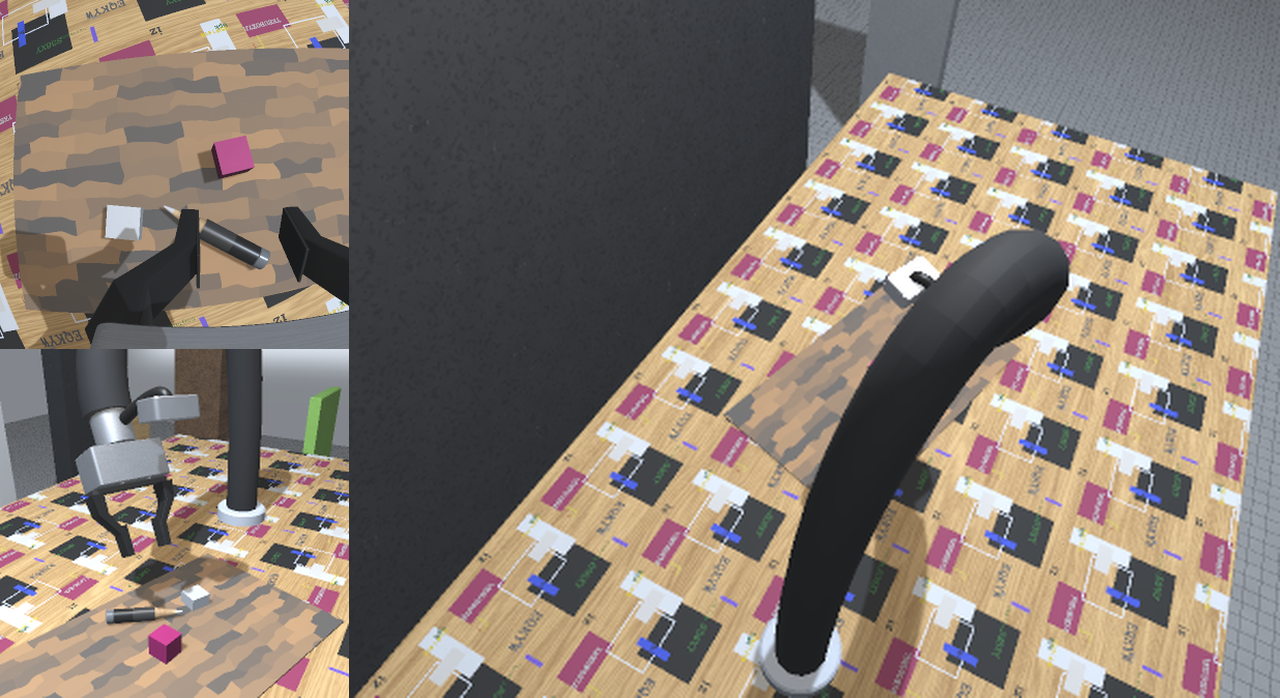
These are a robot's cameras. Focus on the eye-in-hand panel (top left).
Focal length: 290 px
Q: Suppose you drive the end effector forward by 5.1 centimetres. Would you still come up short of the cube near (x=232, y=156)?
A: yes
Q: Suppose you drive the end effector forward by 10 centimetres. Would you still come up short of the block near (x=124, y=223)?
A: no
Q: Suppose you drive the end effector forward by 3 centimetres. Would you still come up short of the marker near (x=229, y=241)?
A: yes
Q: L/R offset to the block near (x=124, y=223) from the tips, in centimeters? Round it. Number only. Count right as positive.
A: -8
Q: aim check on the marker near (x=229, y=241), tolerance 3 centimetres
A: no
